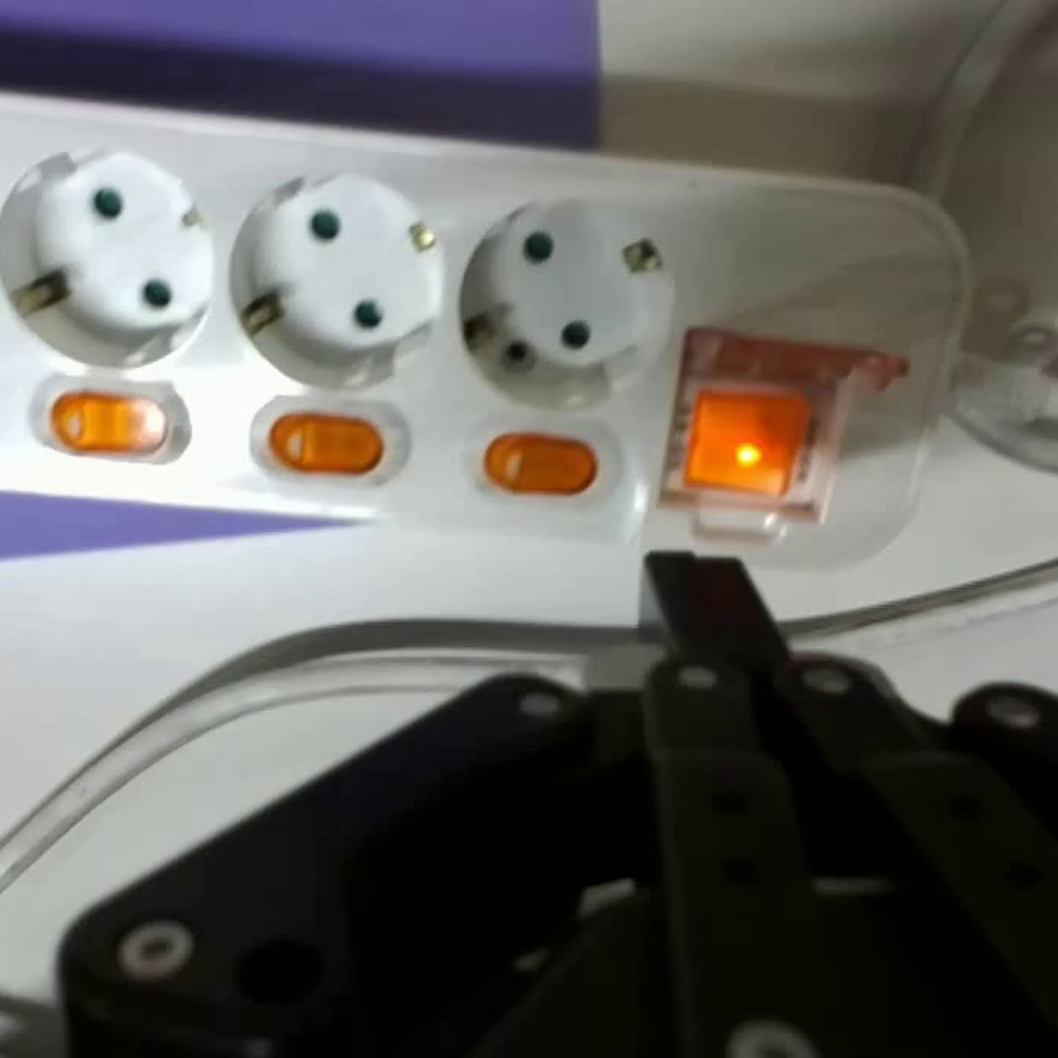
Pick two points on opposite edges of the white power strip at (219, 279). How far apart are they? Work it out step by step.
True span ≈ 7.3 cm
Endpoints: (196, 504), (236, 121)
Span in the image = √((236 - 196)² + (504 - 121)²) = 385 px
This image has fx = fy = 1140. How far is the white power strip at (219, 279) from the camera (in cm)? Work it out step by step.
Distance from the camera = focal length × true span / span in the image = 1140 × 7.3 / 385 = 21.6 cm
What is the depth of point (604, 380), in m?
0.225
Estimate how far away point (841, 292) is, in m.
0.210
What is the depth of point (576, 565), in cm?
27.2
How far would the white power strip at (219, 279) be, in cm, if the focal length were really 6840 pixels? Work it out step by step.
Distance from the camera = focal length × true span / span in the image = 6840 × 7.3 / 385 = 129.7 cm
